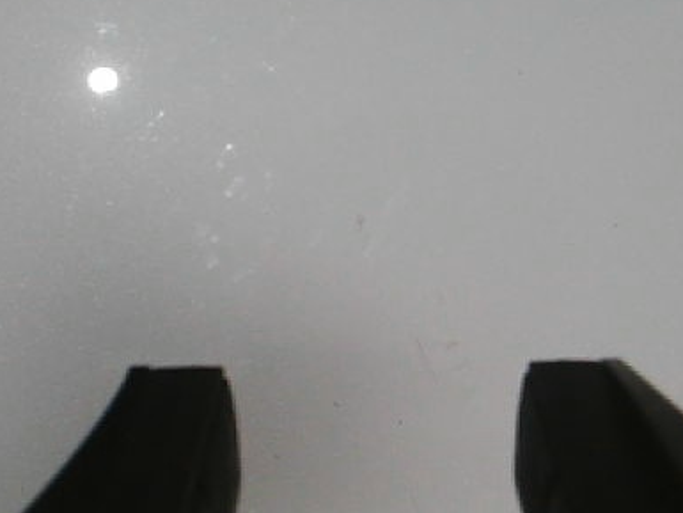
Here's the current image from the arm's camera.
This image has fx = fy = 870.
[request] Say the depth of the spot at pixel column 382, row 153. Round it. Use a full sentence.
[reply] From the lens, the spot at pixel column 382, row 153 is about 15 inches away.
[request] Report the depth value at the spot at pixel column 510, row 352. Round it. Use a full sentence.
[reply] The spot at pixel column 510, row 352 appears at a camera distance of 14 inches.
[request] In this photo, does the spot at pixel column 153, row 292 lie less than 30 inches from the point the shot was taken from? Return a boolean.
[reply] True
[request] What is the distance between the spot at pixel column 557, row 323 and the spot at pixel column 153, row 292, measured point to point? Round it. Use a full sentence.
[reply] A straight line from the spot at pixel column 557, row 323 to the spot at pixel column 153, row 292 would be 6 inches long.
